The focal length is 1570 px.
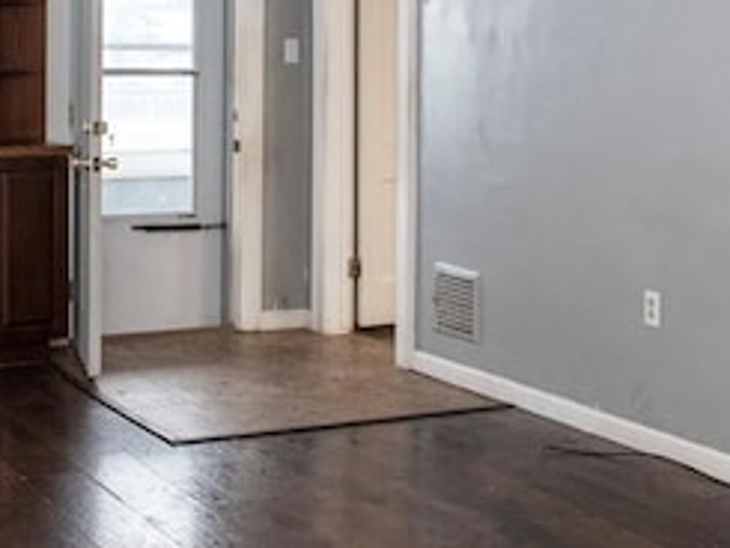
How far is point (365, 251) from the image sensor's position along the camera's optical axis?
720 centimetres

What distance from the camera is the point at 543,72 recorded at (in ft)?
18.0

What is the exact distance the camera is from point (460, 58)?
234 inches

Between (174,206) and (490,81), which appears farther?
(174,206)

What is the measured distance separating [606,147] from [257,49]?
7.81 feet

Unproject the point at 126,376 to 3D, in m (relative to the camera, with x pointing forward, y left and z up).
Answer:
(6.24, 0.94, -0.40)

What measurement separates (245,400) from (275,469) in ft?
3.14

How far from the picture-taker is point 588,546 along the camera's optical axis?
4.12 metres

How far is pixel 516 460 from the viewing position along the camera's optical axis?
4998mm

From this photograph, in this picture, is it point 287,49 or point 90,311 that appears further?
point 287,49

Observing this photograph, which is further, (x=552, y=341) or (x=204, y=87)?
(x=204, y=87)

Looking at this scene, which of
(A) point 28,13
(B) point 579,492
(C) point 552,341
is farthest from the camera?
(A) point 28,13

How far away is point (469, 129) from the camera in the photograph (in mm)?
5940

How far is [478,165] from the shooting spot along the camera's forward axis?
233 inches

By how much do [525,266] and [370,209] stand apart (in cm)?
160

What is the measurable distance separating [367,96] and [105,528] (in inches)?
129

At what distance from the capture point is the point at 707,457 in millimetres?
4824

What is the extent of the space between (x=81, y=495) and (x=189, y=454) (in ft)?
1.75

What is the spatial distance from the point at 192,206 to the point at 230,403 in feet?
5.84

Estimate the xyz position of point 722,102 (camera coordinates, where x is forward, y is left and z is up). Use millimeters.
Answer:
(4662, -1074, 514)

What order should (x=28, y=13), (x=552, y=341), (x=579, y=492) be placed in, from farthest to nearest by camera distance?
(x=28, y=13)
(x=552, y=341)
(x=579, y=492)

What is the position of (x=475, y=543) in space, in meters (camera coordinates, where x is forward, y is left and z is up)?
(4.15, -0.29, -0.70)

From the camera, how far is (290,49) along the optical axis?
7.19 meters
